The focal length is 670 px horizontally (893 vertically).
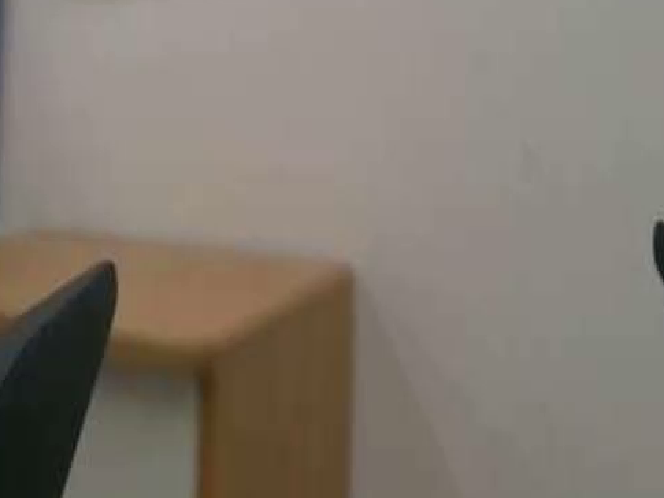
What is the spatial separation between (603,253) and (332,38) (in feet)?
1.065

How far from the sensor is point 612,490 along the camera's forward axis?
2.161 feet

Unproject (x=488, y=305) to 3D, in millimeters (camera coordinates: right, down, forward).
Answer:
(160, 43, 685)

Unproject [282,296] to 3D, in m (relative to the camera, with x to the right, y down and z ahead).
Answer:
(-0.040, 0.028, 0.544)

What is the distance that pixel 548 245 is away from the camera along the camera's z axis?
66.2cm

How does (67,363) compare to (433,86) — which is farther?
(433,86)

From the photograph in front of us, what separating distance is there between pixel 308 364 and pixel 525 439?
0.806 feet

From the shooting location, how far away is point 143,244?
78.2 cm

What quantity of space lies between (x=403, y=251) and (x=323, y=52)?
7.24 inches

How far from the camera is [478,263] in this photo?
0.685m

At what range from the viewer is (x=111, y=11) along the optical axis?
80.2cm

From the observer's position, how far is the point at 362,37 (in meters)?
0.709

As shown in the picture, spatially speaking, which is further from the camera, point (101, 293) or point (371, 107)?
point (371, 107)

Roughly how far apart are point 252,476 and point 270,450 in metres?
0.034

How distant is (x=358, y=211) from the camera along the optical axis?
723 millimetres

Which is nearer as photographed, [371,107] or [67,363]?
[67,363]

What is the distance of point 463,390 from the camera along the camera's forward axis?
0.699 m

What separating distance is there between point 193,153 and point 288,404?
323 mm

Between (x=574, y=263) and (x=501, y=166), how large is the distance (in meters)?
0.100

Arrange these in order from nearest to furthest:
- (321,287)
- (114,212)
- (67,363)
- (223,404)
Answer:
1. (67,363)
2. (223,404)
3. (321,287)
4. (114,212)

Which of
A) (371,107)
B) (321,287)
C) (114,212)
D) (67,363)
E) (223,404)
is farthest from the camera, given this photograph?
(114,212)

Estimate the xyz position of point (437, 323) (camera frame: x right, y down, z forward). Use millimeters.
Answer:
(110, 58, 703)

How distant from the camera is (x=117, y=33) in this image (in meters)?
0.802
